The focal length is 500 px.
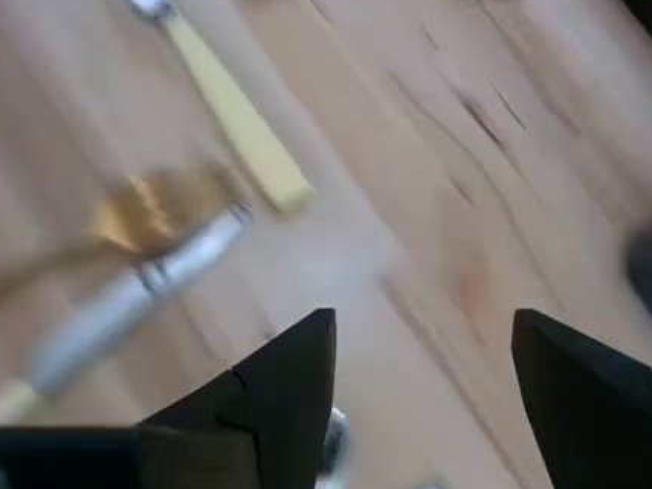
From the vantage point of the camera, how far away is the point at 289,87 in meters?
0.253

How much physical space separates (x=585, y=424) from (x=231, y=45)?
0.240 metres

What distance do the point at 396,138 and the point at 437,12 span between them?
8.7cm

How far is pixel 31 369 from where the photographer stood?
0.672ft

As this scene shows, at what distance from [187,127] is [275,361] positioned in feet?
0.608

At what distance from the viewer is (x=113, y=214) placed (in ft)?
0.681

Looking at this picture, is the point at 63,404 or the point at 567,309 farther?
the point at 567,309

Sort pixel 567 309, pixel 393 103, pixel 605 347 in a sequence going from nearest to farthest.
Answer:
pixel 605 347, pixel 567 309, pixel 393 103

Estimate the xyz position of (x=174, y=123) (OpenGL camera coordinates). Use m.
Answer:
(-0.069, 0.057, -0.240)

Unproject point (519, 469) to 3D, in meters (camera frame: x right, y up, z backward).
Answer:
(0.087, -0.101, -0.213)

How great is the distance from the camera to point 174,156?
236mm

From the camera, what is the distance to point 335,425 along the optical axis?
21.1 centimetres

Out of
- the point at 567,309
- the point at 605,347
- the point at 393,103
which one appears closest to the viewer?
the point at 605,347

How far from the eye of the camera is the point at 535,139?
0.861ft

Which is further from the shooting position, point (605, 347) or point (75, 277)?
point (75, 277)

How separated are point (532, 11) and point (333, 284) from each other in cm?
20.9

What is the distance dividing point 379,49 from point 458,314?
0.481 ft

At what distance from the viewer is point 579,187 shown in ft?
0.844

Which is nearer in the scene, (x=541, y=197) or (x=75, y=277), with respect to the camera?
(x=75, y=277)

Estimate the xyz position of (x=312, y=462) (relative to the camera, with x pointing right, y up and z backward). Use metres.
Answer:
(-0.002, -0.037, -0.085)

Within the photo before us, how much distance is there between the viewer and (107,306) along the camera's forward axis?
0.212 meters

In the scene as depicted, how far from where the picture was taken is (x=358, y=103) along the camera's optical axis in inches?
10.06

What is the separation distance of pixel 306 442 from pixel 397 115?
0.674 ft
